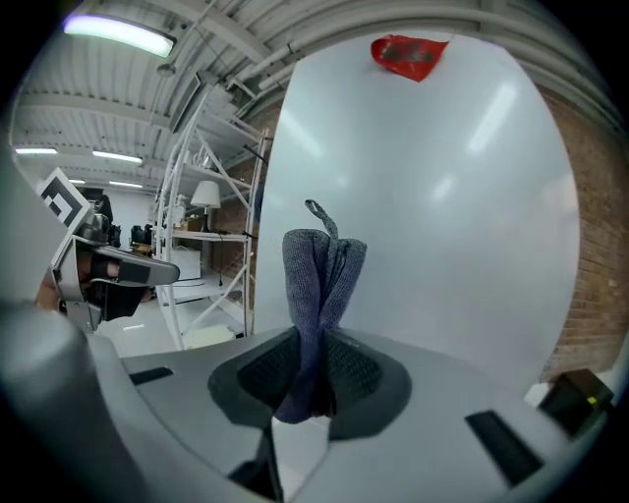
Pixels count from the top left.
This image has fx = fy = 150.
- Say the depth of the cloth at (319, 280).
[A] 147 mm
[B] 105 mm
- B
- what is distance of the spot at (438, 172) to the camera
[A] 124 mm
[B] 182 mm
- A
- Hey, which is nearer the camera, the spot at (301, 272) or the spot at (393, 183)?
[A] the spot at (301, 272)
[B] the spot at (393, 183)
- A
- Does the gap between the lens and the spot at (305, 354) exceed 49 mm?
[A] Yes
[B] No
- A
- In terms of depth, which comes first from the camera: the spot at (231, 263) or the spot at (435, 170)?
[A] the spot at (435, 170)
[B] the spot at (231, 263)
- A
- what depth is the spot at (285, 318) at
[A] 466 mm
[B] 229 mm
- B
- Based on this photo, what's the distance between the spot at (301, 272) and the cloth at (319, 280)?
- 15 mm
